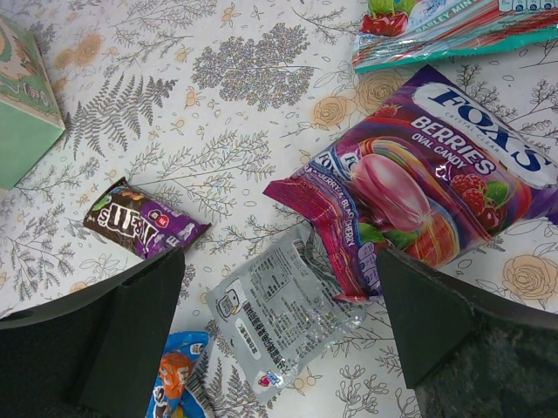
The blue candy packet has a depth from the camera of 8.8 in.
